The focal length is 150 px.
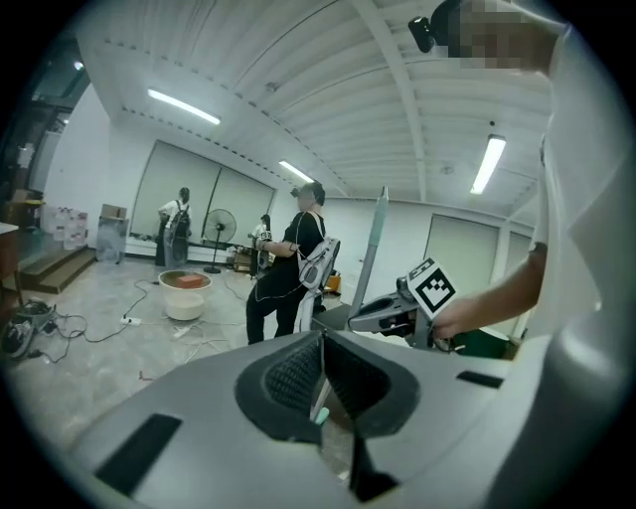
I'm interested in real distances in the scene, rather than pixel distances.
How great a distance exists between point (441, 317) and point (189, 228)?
3291 millimetres

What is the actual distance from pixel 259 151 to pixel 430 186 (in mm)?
3687

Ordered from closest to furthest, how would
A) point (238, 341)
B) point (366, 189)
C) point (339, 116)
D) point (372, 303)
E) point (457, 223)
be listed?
point (372, 303) < point (238, 341) < point (339, 116) < point (457, 223) < point (366, 189)

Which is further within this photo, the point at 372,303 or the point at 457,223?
the point at 457,223

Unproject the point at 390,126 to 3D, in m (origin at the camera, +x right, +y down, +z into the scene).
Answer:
(0.890, -1.640, 1.452)

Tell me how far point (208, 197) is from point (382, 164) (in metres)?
3.943

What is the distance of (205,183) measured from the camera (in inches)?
114.95

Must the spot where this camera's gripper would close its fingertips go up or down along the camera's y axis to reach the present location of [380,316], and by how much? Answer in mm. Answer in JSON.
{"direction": "down", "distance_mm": 50}

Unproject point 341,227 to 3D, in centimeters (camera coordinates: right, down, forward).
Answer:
(58.8, -78.1, 403.9)

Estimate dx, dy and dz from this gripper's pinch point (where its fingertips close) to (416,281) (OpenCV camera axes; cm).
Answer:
(14.2, -1.3, 9.7)

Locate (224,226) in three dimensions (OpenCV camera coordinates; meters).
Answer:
(-2.174, -0.670, 3.035)

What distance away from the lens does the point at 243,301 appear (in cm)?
223.8

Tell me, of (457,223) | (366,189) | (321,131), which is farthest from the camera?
(366,189)

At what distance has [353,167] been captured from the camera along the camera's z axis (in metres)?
2.726

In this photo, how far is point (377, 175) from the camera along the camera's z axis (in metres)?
2.736

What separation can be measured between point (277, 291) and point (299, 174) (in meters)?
2.646

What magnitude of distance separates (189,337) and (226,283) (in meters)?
1.707

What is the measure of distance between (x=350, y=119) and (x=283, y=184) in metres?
3.301

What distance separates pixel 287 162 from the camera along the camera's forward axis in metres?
2.498

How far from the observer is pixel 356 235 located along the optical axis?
12.347 feet

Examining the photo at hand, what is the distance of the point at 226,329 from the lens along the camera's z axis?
1.457 m

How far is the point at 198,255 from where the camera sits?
10.458 ft

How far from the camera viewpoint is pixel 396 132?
151.4 cm

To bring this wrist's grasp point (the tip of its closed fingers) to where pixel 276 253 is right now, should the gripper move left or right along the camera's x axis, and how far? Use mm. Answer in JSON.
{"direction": "left", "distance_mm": 322}

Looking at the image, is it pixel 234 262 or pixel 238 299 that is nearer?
pixel 238 299

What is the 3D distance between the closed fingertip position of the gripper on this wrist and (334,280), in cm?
373.8

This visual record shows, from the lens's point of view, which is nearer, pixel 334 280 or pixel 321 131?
pixel 321 131
